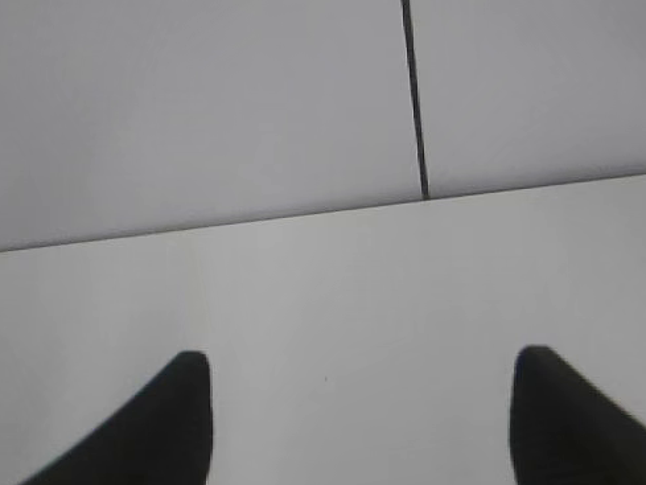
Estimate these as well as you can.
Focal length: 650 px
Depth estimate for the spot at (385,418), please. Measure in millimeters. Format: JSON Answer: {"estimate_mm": 329}
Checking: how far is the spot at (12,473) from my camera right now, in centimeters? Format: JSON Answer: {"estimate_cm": 35.2}
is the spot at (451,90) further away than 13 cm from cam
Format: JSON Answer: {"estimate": true}
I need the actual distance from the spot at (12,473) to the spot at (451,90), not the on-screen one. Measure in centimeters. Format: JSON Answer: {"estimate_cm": 30.2}
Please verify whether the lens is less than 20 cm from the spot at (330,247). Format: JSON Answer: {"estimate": false}
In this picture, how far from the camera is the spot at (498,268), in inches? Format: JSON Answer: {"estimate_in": 14.4}
